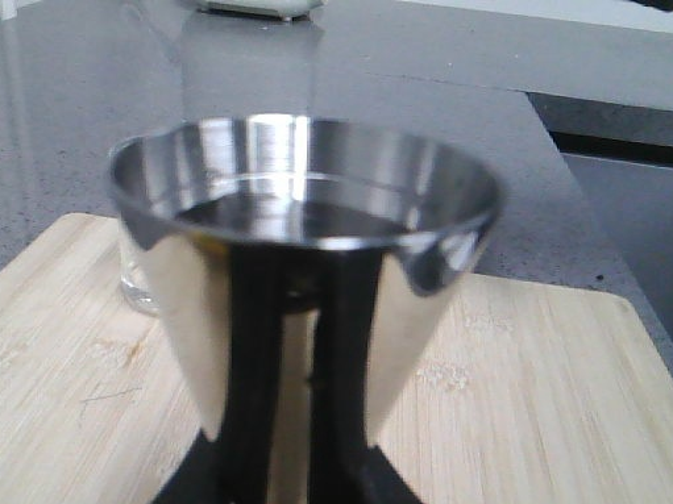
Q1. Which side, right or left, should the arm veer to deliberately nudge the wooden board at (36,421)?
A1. Left.

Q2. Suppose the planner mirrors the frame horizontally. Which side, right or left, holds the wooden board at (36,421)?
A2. Right.

